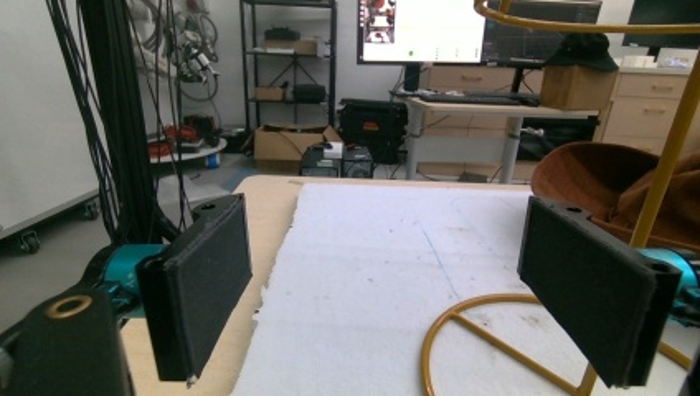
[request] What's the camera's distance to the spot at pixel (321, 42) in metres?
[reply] 2.91 m.
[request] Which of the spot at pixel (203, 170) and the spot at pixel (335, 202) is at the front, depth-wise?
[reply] The spot at pixel (335, 202) is the nearer one.
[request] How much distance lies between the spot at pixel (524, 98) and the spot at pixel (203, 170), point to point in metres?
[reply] About 2.18 m apart.
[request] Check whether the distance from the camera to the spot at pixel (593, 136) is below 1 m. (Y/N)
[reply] N
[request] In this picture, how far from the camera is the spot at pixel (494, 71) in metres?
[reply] Looks like 2.54 m.
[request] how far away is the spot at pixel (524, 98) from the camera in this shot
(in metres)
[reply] 1.71 m from the camera.
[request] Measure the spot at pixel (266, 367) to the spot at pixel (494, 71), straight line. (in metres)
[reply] I'd say 2.76 m.
